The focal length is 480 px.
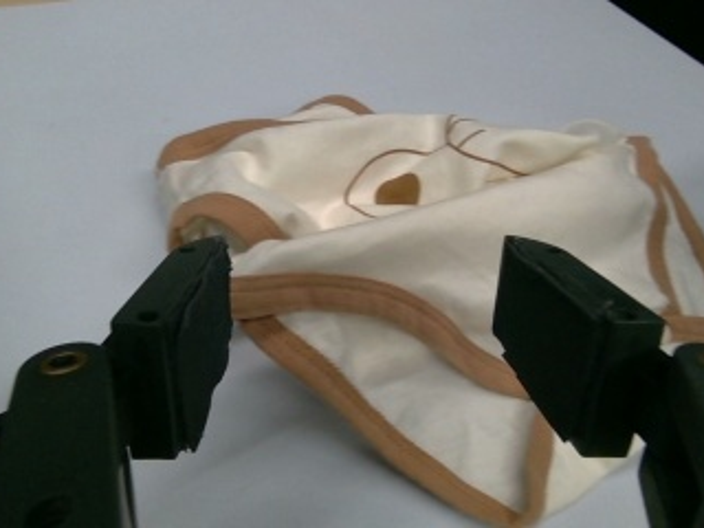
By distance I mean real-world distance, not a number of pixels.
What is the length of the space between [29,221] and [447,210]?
16.5 cm

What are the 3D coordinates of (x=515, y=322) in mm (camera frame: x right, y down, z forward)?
(33, 12, 98)

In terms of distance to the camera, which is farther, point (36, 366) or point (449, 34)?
point (449, 34)

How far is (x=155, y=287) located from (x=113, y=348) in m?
0.014

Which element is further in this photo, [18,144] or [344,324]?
[18,144]

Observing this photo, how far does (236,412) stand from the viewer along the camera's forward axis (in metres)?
0.162

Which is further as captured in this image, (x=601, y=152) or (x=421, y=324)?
(x=601, y=152)

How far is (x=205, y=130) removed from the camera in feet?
0.658

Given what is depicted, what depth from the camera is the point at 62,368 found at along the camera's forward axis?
66 millimetres

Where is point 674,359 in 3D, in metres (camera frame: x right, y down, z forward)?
(0.048, 0.014, 0.072)

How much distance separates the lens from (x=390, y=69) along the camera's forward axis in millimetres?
303

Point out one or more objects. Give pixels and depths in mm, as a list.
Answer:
- bodysuit (436, 265): 160 mm

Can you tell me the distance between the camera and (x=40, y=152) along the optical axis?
0.207m

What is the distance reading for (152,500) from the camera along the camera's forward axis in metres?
0.141

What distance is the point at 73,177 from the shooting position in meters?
0.203

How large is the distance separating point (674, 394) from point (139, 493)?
141 millimetres

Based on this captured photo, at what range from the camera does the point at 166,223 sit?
200 millimetres

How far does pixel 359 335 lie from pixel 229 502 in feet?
0.216
